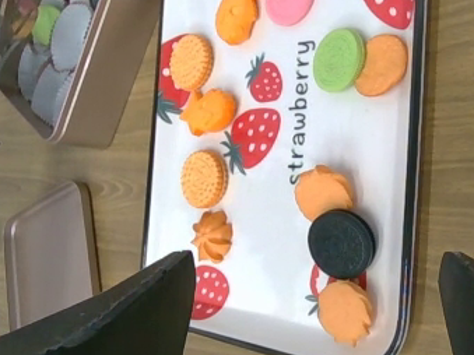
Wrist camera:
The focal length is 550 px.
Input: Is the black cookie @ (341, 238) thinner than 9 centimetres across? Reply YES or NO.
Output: YES
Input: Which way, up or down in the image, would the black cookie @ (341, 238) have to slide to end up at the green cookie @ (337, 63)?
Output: up
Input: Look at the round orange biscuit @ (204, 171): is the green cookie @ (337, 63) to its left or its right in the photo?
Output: right
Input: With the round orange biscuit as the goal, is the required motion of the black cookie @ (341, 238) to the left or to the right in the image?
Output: left
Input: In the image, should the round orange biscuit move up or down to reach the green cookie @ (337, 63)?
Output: up
